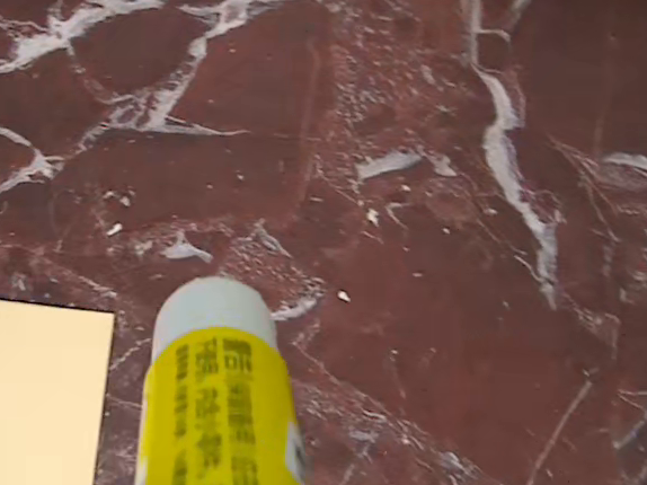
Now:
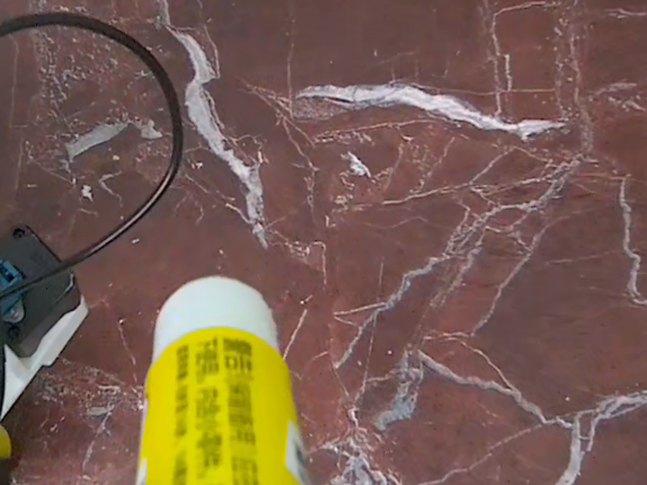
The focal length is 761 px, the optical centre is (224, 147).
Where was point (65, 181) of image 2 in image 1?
[352, 201]
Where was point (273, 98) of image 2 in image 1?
[578, 158]
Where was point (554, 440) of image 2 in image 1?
out of view
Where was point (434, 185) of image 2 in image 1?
out of view
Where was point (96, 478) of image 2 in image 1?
out of view
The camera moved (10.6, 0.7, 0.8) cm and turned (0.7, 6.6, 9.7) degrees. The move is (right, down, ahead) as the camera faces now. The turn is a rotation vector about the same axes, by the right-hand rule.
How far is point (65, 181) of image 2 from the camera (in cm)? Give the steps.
In image 1: (352, 201)
Lens distortion: small
Corrected for the turn = (352, 201) rotated by (-0.7, -6.6, -9.7) degrees = (272, 195)
Disparity in x = 272 - 65 = 207 px
Pixels from centre = 272 - 224 = 48 px
Depth = (focal length × move right - pixels from centre × move ahead) / disparity = (761 × 10.6 - 48 × 0.8) / 207 = (8066.6 - 38.4) / 207 = 8028.2 / 207 = 38.8 cm
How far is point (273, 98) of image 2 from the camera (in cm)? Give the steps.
In image 1: (578, 158)
Lens distortion: small
Corrected for the turn = (578, 158) rotated by (-0.7, -6.6, -9.7) degrees = (474, 117)
Disparity in x = 474 - 273 = 201 px
Pixels from centre = 474 - 224 = 250 px
Depth = (focal length × move right - pixels from centre × move ahead) / disparity = (761 × 10.6 - 250 × 0.8) / 201 = (8066.6 - 200) / 201 = 7866.6 / 201 = 39.1 cm
